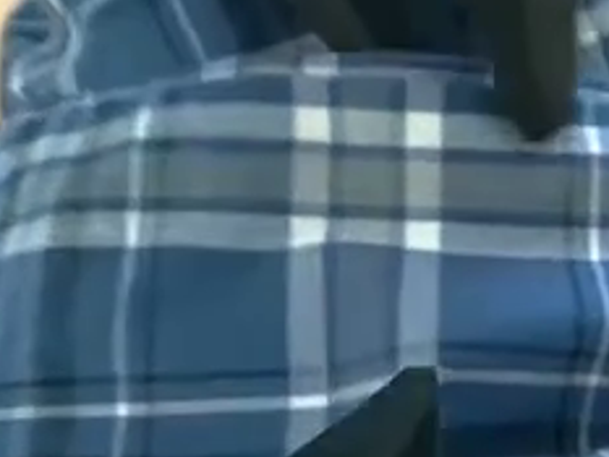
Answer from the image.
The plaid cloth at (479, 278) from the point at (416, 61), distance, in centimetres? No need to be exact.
4cm
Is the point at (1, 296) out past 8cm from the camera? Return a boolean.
true
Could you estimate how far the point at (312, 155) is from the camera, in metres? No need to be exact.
0.14m
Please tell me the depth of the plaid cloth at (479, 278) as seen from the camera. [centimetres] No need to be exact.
13cm
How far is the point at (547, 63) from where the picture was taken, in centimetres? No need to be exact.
12cm
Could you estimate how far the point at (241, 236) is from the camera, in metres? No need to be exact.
0.13m
